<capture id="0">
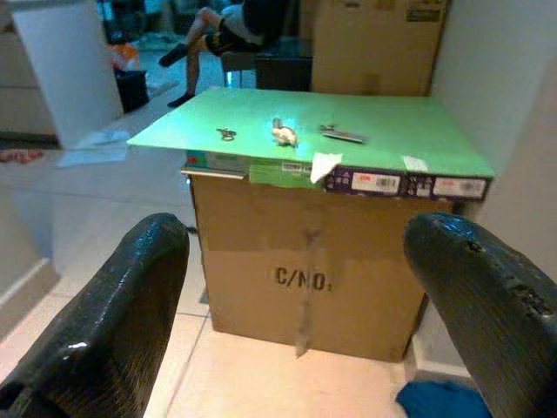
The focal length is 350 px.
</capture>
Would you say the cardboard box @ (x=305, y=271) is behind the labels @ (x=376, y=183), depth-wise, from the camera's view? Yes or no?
yes
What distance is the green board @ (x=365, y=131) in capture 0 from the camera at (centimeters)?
69.6
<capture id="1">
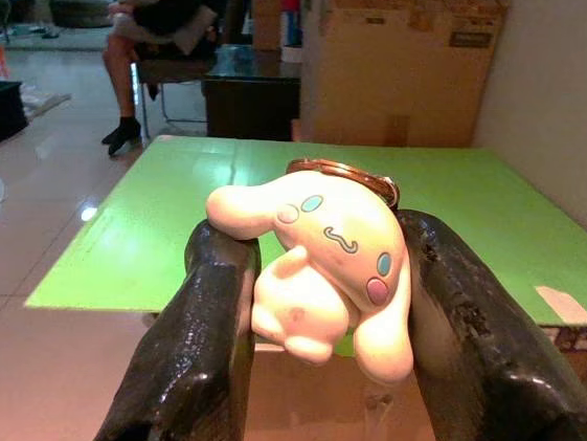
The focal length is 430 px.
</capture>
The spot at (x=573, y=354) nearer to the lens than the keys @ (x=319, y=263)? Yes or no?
no
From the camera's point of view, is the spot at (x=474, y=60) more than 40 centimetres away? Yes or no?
yes
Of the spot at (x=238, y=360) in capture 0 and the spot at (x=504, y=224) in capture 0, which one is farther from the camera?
spot at (x=238, y=360) in capture 0
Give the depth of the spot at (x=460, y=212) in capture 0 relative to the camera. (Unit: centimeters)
60.8
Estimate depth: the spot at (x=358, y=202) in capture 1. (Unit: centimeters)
8.0
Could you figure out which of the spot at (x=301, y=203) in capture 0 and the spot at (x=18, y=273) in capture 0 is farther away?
spot at (x=18, y=273) in capture 0
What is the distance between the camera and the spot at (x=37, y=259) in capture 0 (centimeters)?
107.3
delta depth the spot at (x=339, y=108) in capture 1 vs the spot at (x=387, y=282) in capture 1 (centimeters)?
70.3
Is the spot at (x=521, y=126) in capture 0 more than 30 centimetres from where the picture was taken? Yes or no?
yes
